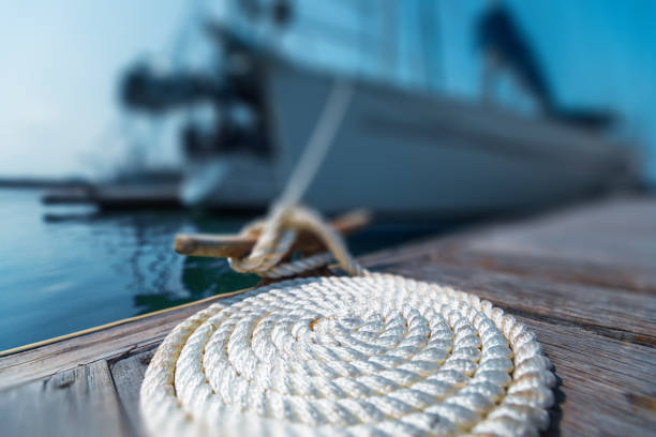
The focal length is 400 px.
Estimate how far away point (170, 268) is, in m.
0.540
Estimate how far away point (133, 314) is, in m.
0.522
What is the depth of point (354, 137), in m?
1.719
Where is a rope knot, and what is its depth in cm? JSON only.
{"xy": [285, 241], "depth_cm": 56.5}
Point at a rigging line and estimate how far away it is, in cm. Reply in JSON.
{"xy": [317, 144], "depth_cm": 167.8}
